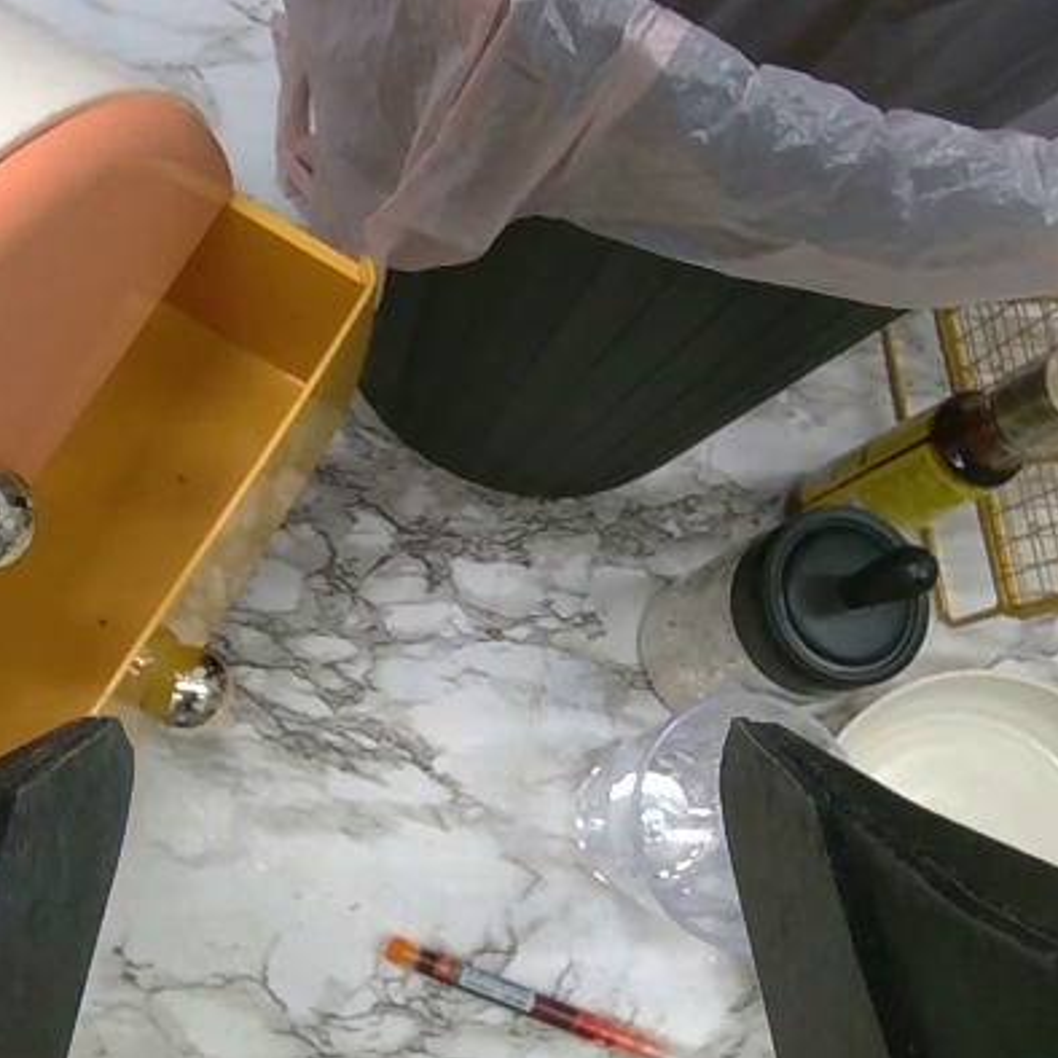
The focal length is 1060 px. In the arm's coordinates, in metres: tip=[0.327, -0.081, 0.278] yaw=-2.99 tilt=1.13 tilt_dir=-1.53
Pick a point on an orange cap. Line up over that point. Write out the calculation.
Orange cap: at (401, 951)
Spot straight below the gripper: (293, 823)
Error right in the image ≈ 0.041 m
Error up in the image ≈ -0.047 m
Image right, in the arm's axes = (cos(yaw), sin(yaw)) = (cos(-2.99), sin(-2.99)) = (-0.989, -0.151)
Image up, in the arm's axes = (-sin(yaw), cos(yaw)) = (0.151, -0.989)
Move = error right · image right + error up · image up = 0.041 · (-0.989, -0.151) + (-0.047) · (0.151, -0.989) = (-0.048, 0.040) m
Goal = tip + move = (0.327, -0.081) + (-0.048, 0.040) = (0.279, -0.041) m
Distance to move = √((-0.048)² + 0.040²) = 0.062 m
Lined up before the move (within 0.02 m)? 0.062 ≥ 0.02, so no
